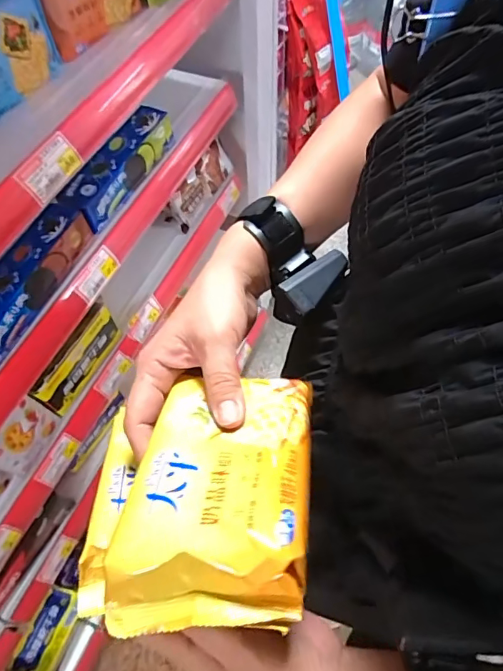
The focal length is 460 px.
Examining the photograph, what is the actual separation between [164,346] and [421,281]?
0.578 feet

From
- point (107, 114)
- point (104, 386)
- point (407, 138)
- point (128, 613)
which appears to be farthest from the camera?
point (104, 386)

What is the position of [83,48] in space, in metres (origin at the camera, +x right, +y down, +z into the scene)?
(-0.196, -0.339, 0.541)

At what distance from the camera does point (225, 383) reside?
281 mm

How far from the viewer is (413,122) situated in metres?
0.186

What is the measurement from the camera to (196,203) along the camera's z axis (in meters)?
0.880

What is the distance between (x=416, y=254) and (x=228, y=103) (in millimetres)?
727

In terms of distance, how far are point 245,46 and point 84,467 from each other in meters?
0.824

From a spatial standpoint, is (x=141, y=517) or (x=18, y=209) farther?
(x=18, y=209)

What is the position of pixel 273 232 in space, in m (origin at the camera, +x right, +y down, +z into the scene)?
(0.017, -0.077, 0.338)

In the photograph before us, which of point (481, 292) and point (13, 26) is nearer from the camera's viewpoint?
point (481, 292)

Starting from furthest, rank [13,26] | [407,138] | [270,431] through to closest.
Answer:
[13,26] → [270,431] → [407,138]

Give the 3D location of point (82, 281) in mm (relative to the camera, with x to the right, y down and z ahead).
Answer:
(-220, -73, 615)

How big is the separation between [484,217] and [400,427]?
88mm

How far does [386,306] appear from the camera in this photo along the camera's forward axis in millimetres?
196

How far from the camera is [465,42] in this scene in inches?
6.79

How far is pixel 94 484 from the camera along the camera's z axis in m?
0.898

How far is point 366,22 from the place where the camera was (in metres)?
1.869

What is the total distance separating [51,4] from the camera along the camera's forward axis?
491mm

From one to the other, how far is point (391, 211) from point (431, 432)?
0.293 feet

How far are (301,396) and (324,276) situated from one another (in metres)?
0.106

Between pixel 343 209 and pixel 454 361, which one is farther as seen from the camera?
pixel 343 209

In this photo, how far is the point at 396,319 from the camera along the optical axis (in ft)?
0.633
